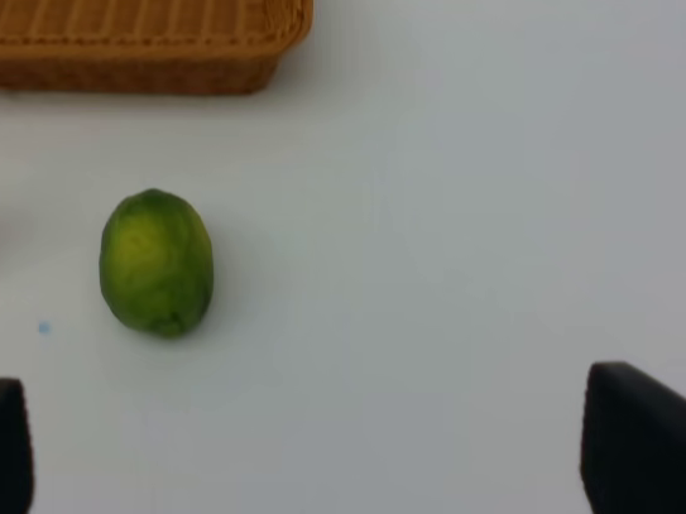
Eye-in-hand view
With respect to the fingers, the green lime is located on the left.
